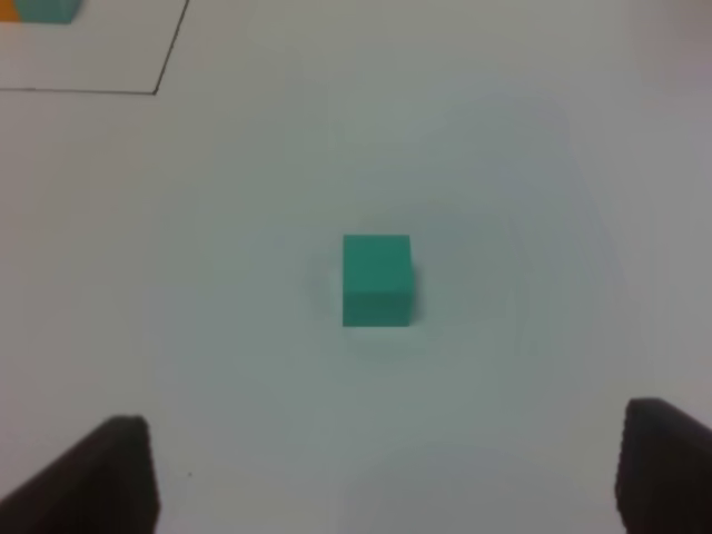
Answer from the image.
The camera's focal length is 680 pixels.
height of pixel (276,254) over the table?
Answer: 0.000 m
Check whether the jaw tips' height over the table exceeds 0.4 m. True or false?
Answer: false
